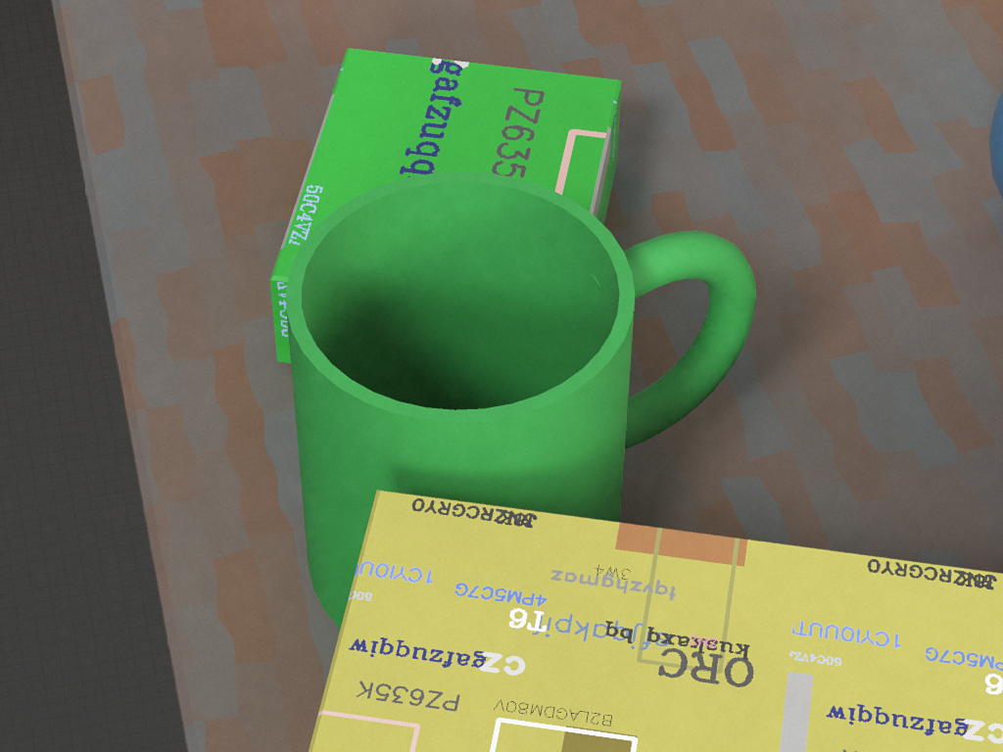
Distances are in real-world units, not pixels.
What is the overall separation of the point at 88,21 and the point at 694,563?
288 millimetres

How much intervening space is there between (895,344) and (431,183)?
13.8cm

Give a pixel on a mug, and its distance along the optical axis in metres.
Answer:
(480, 337), 0.531 metres

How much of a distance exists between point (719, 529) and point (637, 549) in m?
0.10

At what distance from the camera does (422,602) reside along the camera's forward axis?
43.6cm

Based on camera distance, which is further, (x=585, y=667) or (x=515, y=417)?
(x=515, y=417)

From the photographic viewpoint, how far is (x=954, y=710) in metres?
0.42

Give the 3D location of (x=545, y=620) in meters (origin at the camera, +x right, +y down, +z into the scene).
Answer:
(0.008, 0.043, 0.434)

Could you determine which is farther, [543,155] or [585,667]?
[543,155]

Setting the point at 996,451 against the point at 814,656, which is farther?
the point at 996,451

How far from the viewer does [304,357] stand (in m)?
0.47

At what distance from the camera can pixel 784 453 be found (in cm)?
55.5

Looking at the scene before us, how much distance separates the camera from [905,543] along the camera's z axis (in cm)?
53.8

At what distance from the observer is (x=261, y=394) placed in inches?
22.30

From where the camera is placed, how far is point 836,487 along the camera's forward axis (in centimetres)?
54.9

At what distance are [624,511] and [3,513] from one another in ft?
3.95

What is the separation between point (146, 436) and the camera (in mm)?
558

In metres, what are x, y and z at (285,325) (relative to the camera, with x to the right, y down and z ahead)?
(-0.049, -0.012, 0.563)
